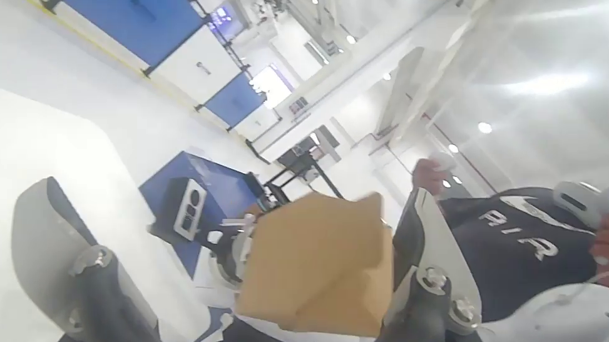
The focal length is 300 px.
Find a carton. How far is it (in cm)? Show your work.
Pixel: (322, 268)
Edge pixels: (311, 332), (320, 194)
Size in pixels = sqrt((320 - 311)^2 + (332 - 194)^2) = 138 px
Physical size: about 9.2 cm
Distance = focal length * physical size / size in pixels = 300 * 9.2 / 138 = 20.0 cm
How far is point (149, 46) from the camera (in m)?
3.671
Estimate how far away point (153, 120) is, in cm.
326.5
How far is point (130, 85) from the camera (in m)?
3.301
